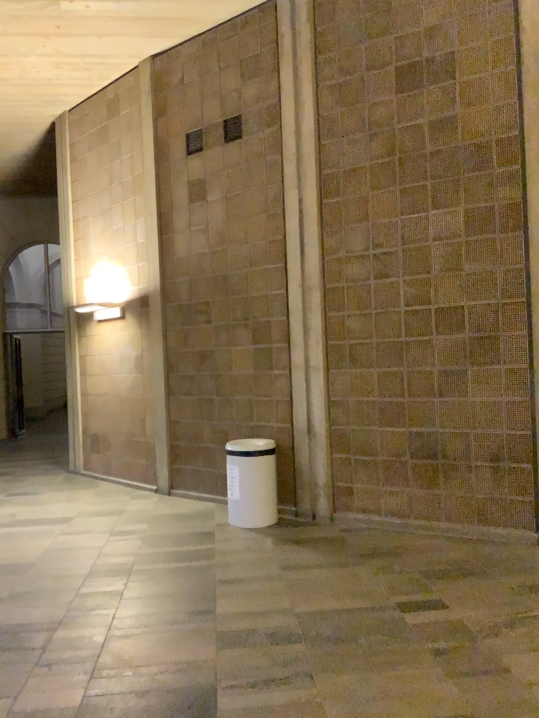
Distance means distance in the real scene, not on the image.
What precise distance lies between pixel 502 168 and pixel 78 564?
4333 mm

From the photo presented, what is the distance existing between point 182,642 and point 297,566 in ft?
3.99

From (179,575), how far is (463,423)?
2.46 m

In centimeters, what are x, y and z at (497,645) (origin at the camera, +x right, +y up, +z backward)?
(114, -146, -298)

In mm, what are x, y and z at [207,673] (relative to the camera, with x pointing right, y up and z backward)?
(-287, -1527, -2840)

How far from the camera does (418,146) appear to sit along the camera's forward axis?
16.2ft

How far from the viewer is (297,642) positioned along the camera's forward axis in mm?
3094

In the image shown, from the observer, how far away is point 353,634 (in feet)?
10.4

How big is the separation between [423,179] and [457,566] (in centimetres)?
299

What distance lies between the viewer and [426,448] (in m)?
4.93

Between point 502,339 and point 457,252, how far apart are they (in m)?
0.77

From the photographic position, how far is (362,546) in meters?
4.55

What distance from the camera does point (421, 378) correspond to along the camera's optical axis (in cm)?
495

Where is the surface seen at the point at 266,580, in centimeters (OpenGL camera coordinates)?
(-1, -151, -393)

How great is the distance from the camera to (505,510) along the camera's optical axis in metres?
4.63

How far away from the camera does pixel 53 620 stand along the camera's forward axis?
3.43 meters

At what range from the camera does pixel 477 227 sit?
468 cm
